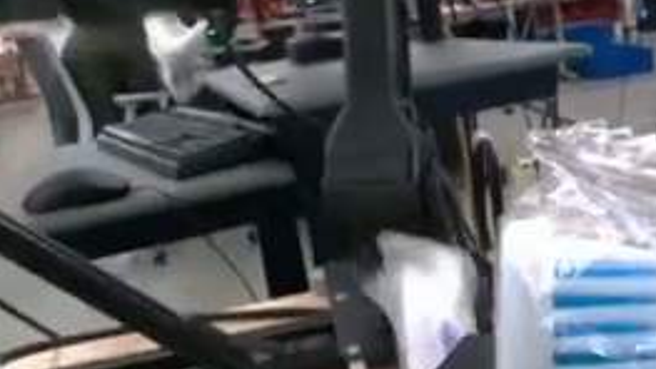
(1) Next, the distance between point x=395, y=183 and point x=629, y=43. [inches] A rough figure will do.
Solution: About 232 in, straight-line.
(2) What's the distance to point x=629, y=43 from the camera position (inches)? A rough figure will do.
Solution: Approximately 232 in.
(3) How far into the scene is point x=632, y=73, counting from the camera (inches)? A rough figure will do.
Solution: Roughly 235 in.
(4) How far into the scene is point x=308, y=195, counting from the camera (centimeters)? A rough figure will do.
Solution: Estimated at 100 cm.
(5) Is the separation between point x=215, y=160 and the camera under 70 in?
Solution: yes
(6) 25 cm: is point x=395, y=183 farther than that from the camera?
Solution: yes
